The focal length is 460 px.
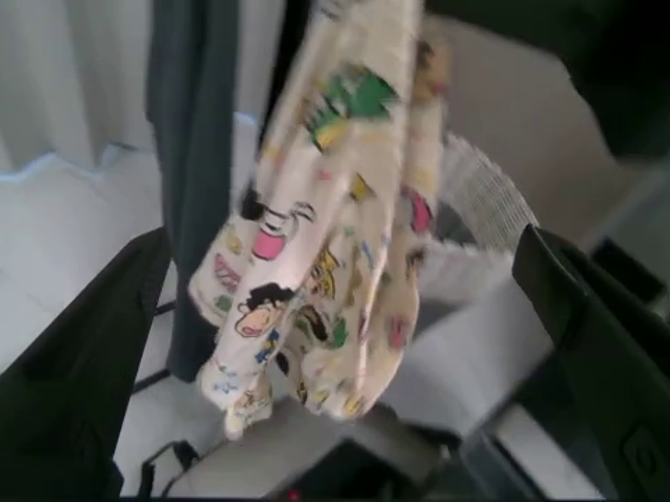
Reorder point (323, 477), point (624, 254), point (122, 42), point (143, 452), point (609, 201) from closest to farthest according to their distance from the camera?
1. point (323, 477)
2. point (143, 452)
3. point (122, 42)
4. point (609, 201)
5. point (624, 254)

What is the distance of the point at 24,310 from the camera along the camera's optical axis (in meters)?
0.913

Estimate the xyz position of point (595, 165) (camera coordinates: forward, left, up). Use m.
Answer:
(1.252, -0.694, 0.229)

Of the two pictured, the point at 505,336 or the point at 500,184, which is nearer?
the point at 500,184

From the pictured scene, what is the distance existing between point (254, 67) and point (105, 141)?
0.500 meters

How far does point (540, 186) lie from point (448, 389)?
0.686 metres

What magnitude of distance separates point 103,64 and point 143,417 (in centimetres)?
83.0

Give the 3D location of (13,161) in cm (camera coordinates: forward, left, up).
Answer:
(108.8, 80.9, 22.7)

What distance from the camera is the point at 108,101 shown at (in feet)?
3.774

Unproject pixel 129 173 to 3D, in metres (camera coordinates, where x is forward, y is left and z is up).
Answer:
(1.235, 0.575, 0.216)

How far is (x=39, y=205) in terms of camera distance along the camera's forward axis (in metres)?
1.085

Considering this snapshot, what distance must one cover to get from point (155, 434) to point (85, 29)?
881 millimetres

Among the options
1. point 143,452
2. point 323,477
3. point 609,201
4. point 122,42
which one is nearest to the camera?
point 323,477

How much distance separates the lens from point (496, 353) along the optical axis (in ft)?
3.834

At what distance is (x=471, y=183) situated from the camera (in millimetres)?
914

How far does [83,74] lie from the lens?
39.95 inches

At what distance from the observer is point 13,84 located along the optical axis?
38.78 inches

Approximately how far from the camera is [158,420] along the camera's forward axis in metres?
0.848

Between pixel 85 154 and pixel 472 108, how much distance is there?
114.1 centimetres

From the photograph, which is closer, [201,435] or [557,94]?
[201,435]

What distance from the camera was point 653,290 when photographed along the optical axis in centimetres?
141.8

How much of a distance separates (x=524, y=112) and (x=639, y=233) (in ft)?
1.657

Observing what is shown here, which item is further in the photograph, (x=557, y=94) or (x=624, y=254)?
(x=624, y=254)
